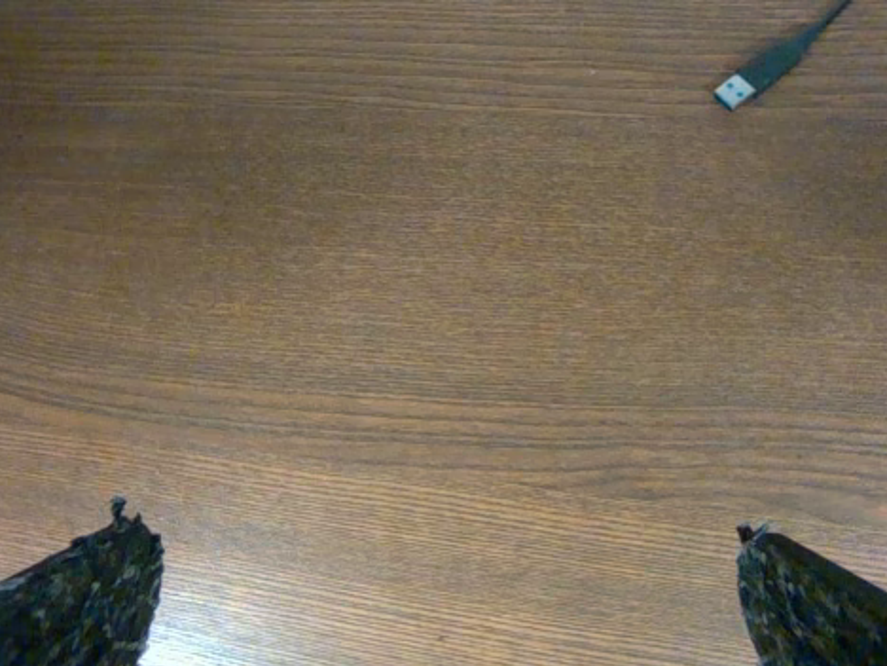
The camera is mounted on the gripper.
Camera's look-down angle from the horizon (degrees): 75
